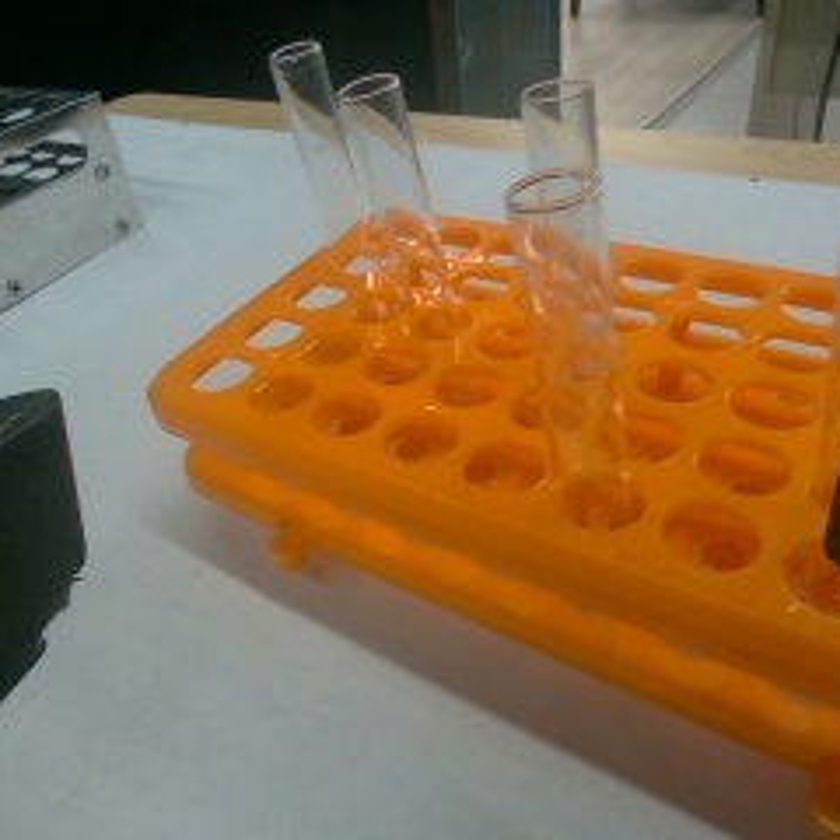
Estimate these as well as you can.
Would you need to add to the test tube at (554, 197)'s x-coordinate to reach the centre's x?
no

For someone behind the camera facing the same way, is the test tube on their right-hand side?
yes

